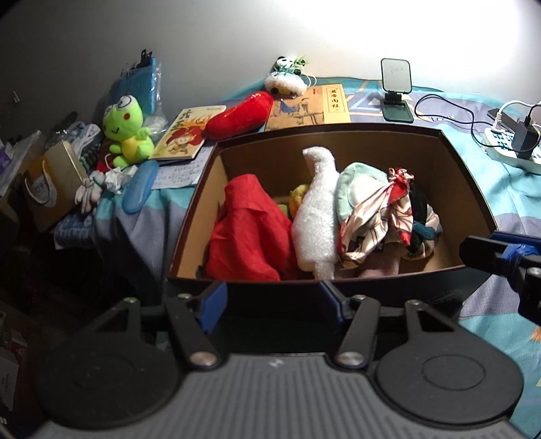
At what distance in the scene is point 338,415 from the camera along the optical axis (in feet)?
0.130

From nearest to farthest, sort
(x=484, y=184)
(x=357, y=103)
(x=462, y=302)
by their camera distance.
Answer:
(x=462, y=302) < (x=484, y=184) < (x=357, y=103)

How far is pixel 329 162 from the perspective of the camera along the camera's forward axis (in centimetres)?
29.6

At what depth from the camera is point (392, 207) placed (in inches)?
8.88

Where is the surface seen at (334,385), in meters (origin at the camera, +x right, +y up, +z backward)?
(0.013, -0.038, -0.049)

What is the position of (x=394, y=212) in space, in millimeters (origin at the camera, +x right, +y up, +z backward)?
(110, 11, -223)

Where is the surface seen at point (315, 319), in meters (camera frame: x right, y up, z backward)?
(0.040, -0.103, -0.257)

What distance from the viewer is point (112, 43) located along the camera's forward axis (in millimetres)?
502

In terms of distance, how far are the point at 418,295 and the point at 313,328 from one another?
119 millimetres

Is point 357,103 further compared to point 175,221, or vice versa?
point 357,103

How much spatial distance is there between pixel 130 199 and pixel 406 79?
65.2cm

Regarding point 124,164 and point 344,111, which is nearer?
point 344,111

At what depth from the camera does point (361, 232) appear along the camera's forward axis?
0.225m

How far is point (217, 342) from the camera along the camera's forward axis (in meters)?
0.269

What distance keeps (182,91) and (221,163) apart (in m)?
0.495

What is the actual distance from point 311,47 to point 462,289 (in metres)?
0.610

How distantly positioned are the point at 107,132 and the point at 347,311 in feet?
2.263

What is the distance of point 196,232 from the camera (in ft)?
0.887

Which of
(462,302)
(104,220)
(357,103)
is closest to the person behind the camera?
(462,302)

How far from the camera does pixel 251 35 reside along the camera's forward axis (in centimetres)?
50.5

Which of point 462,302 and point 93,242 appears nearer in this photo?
point 462,302

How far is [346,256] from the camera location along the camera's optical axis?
0.697 ft

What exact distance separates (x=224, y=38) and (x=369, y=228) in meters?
0.616
